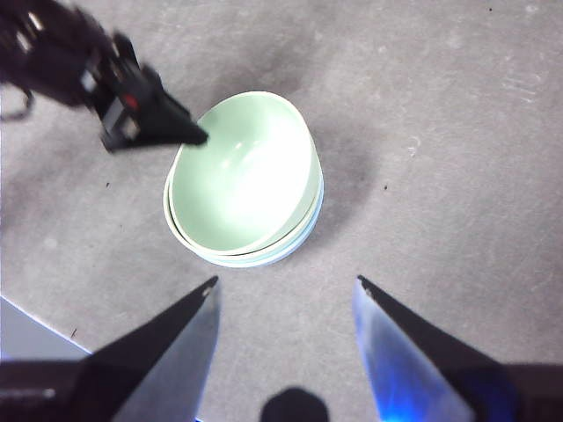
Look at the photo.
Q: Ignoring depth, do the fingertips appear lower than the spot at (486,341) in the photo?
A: No
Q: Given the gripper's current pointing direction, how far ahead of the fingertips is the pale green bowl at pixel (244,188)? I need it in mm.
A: About 250 mm
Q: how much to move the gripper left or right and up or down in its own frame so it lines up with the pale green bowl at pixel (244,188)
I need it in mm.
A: Left 42 mm; down 47 mm
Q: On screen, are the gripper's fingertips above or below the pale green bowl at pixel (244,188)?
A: Below
